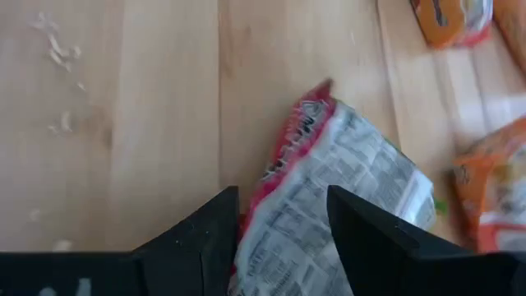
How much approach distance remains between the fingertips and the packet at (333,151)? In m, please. 0.017m
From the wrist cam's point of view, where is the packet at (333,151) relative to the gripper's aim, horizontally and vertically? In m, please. right: 0.022m; up: 0.012m
